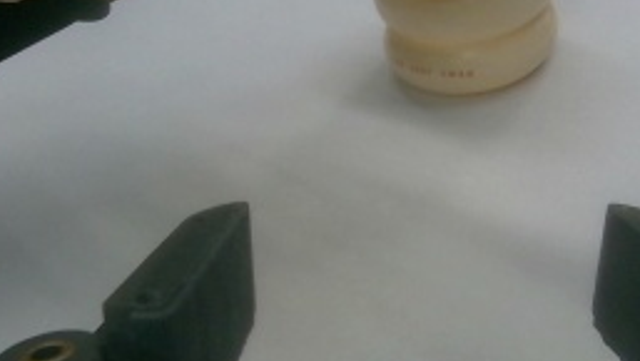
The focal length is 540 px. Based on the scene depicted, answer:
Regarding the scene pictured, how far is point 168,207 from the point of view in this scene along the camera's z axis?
1.004ft

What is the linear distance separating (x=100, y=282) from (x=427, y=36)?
8.20 inches

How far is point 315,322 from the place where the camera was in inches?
8.84

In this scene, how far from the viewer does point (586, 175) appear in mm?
243

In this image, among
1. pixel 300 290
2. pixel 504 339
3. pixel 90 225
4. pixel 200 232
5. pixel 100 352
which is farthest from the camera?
pixel 90 225

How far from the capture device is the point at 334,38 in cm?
40.0

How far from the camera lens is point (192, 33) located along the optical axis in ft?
1.525

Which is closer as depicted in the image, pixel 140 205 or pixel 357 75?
pixel 140 205

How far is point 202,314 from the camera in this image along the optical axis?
7.7 cm

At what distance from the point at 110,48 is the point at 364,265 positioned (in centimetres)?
34.4

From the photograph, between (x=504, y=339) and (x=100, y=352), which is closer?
(x=100, y=352)

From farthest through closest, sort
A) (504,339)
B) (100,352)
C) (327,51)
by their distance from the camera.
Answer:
(327,51)
(504,339)
(100,352)

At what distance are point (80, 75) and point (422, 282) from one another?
35.2cm

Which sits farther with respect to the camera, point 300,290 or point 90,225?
point 90,225

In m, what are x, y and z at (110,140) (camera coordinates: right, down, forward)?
(-0.136, -0.026, 0.372)

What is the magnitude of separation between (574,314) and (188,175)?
0.724ft

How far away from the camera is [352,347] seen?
0.694 ft

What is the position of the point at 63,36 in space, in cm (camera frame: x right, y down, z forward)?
(-23.3, -13.2, 52.7)

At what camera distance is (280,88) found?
1.210 feet

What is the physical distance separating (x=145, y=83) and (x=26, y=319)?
205mm

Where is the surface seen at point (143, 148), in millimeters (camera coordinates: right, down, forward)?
(-110, -20, 356)

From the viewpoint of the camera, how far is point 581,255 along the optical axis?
21.3 cm

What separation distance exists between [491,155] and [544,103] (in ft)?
0.165
